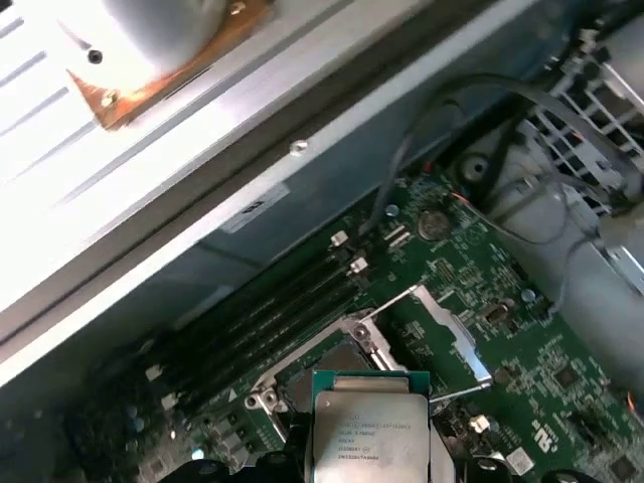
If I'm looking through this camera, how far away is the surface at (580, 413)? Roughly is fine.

About 9 inches

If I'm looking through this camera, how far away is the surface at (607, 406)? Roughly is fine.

About 9 inches

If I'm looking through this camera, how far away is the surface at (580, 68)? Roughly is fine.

About 8 inches

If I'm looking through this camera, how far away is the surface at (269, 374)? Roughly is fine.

About 10 inches

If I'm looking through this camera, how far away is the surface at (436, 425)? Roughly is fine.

About 6 inches

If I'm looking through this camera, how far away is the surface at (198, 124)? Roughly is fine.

About 12 inches

